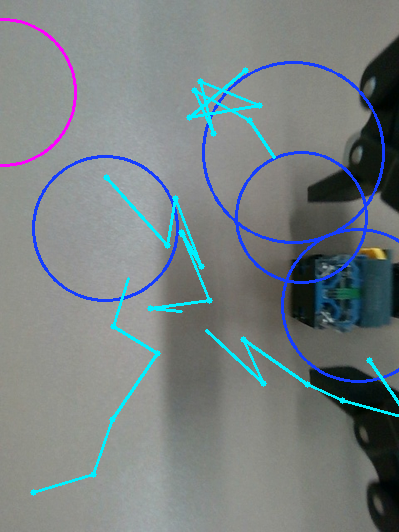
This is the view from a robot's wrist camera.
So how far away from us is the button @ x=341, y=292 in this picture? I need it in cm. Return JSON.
{"result_cm": 14.3}
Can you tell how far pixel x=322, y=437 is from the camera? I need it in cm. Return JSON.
{"result_cm": 17.0}
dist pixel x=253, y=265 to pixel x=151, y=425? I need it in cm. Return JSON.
{"result_cm": 9.4}
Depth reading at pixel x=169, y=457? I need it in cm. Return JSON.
{"result_cm": 15.9}
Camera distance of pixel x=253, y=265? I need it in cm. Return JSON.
{"result_cm": 16.5}
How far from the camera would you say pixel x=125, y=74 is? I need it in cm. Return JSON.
{"result_cm": 15.6}
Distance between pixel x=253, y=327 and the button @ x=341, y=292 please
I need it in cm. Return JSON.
{"result_cm": 4.6}
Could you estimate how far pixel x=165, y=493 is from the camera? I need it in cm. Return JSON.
{"result_cm": 15.9}
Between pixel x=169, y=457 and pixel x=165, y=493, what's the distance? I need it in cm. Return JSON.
{"result_cm": 1.8}
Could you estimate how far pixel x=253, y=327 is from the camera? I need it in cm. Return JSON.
{"result_cm": 16.5}
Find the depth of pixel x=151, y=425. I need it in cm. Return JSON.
{"result_cm": 15.8}
